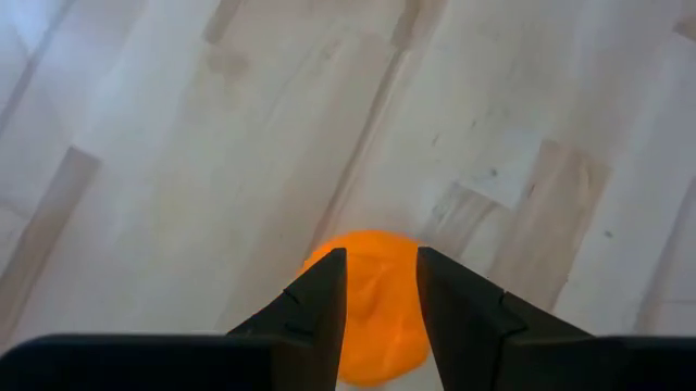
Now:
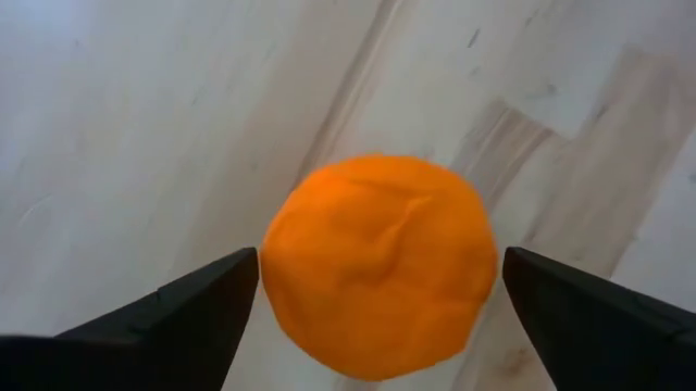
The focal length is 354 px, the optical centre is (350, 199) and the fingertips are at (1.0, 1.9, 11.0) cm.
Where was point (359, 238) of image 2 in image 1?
[351, 289]
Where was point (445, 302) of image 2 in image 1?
[409, 331]
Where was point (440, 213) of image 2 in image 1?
[401, 273]
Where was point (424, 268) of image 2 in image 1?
[394, 309]
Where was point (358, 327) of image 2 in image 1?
[353, 348]
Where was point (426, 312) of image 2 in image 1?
[397, 337]
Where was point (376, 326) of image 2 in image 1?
[365, 348]
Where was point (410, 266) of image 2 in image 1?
[385, 308]
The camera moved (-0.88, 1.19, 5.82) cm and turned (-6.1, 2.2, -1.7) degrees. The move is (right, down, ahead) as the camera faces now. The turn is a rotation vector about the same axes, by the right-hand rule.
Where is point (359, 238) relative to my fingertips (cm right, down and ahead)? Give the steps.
Same point in image 1: (351, 289)
Lens distortion: small
With the camera's turn undone = (351, 289) rotated by (6.1, -2.2, 1.7) degrees = (335, 250)
Shift in x = 335 − 359 = -24 px
Pixels from centre = 335 − 350 = -15 px
Depth = (focal length × move right − pixels from centre × move ahead) ÷ shift = (354 × (-0.88) − (-15) × 5.82) ÷ (-24) = (-311.52 − (-87.3)) ÷ (-24) = -224.22 ÷ (-24) = 9.3 cm
Right of the camera = (x − centre x) × depth ÷ focal length = (359 − 350) × 9.3 ÷ 354 = 0.2 cm
Down from the camera = (y − centre y) × depth ÷ focal length = (238 − 199) × 9.3 ÷ 354 = 1.0 cm
From the fingertips = (right, down, depth) − fingertips = (0.2, 1.0, 9.3) − (1.0, 1.9, 11.0) = (-0.8, -0.9, -1.7) cm
Would the fingertips close on that exact spot? maybe
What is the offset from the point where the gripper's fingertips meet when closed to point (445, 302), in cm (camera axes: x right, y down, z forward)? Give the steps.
Same point in image 1: (409, 331)
Lens distortion: small
With the camera's turn undone = (409, 331) rotated by (6.1, -2.2, 1.7) degrees = (390, 290)
Shift in x = 390 − 445 = -55 px
Pixels from centre = 390 − 350 = 40 px
Depth = (focal length × move right − pixels from centre × move ahead) ÷ shift = (354 × (-0.88) − 40 × 5.82) ÷ (-55) = (-311.52 − 232.8) ÷ (-55) = -544.32 ÷ (-55) = 9.9 cm
Right of the camera = (x − centre x) × depth ÷ focal length = (445 − 350) × 9.9 ÷ 354 = 2.7 cm
Down from the camera = (y − centre y) × depth ÷ focal length = (302 − 199) × 9.9 ÷ 354 = 2.9 cm
From the fingertips = (right, down, depth) − fingertips = (2.7, 2.9, 9.9) − (1.0, 1.9, 11.0) = (1.7, 1.0, -1.1) cm
Would the fingertips close on that exact spot? yes
